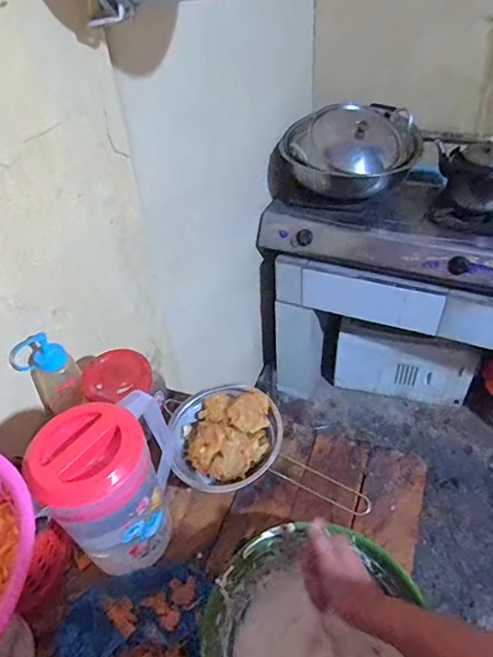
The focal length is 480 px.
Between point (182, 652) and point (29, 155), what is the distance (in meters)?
0.66

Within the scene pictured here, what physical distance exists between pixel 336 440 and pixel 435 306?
726 millimetres

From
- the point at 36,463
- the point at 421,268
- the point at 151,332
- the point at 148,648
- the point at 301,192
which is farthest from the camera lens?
the point at 301,192

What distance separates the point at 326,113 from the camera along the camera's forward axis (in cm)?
145.2

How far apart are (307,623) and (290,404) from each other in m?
1.33

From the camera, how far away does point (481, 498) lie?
1526 mm

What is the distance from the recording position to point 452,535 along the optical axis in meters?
1.44

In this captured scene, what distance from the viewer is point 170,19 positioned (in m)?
0.81

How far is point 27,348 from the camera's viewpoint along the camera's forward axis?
0.72 meters

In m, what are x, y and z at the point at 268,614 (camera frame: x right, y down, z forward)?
(0.028, 0.356, 0.594)

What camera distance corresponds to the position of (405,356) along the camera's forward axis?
1708 millimetres

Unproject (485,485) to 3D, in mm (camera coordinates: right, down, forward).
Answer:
(778, 510, 1553)

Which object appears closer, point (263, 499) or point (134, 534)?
point (134, 534)

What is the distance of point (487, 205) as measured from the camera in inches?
51.35

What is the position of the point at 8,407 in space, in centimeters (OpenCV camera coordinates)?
(-35.7, 11.9, 71.5)

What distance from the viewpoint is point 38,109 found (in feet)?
2.12

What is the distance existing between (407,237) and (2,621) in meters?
1.24

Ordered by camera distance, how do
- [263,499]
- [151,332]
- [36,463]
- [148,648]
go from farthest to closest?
[151,332], [263,499], [148,648], [36,463]

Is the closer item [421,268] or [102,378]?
[102,378]

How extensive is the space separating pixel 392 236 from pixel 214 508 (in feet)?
3.09

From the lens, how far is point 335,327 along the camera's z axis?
5.578 feet

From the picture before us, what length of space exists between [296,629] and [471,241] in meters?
1.08
